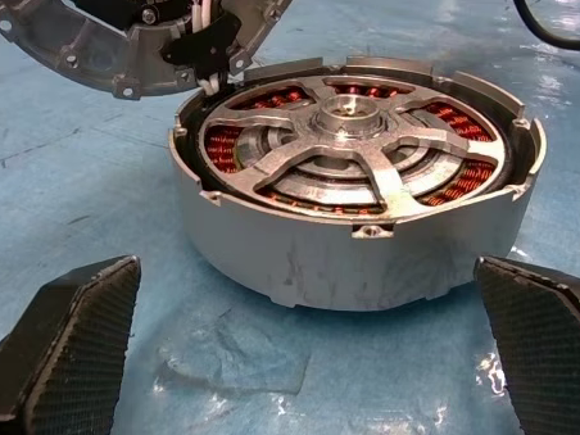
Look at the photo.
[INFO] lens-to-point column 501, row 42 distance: 29.5 cm
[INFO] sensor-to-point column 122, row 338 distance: 9.5 cm
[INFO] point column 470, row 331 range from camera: 12.1 cm
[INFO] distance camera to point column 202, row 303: 12.6 cm
